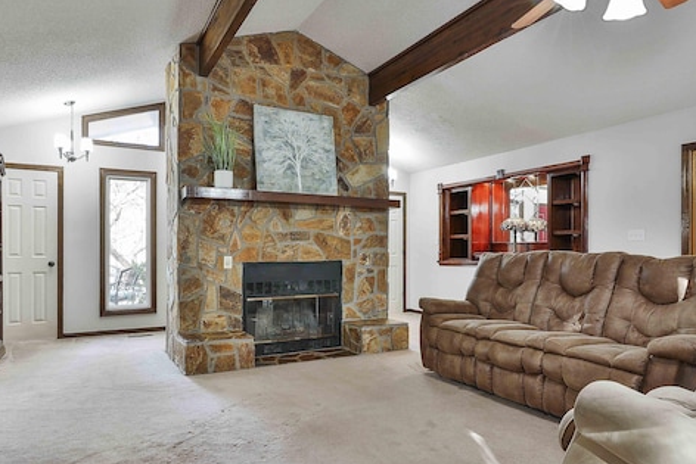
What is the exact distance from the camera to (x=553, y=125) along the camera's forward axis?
5.93 meters

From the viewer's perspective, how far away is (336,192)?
17.1 ft

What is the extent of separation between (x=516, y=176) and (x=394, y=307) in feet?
10.0

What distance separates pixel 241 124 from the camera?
4.93 meters

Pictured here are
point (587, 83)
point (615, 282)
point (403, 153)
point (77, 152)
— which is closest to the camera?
point (615, 282)

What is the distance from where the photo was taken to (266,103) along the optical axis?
16.6 ft

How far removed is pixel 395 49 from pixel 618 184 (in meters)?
2.76

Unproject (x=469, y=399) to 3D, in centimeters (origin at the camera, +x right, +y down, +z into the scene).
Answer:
(82, 114, 339)

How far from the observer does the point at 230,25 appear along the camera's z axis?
3.73m

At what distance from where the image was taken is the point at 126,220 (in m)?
6.26

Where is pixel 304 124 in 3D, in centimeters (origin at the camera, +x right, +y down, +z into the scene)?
(-44, -107, 516)

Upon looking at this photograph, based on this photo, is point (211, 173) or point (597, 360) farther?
point (211, 173)

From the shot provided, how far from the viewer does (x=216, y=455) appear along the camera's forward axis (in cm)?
245

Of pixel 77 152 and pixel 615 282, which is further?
pixel 77 152

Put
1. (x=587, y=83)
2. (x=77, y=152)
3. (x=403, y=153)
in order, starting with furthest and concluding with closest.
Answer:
1. (x=403, y=153)
2. (x=77, y=152)
3. (x=587, y=83)

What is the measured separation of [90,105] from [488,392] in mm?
5136

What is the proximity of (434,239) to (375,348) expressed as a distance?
348 centimetres

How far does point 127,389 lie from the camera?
3670mm

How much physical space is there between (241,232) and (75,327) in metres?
2.70

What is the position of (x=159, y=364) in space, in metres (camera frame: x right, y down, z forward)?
(-1.70, 1.20, 4.50)

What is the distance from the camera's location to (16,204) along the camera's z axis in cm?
567

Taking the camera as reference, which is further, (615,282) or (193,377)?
(193,377)

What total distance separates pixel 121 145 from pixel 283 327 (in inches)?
125
